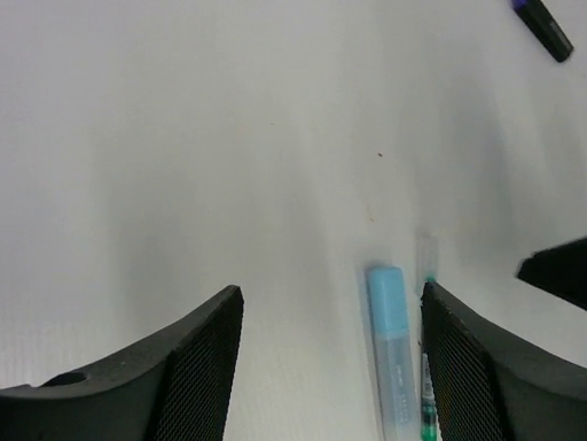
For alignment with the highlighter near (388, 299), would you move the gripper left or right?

Right.

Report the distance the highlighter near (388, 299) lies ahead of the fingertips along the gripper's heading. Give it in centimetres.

7.3 cm.

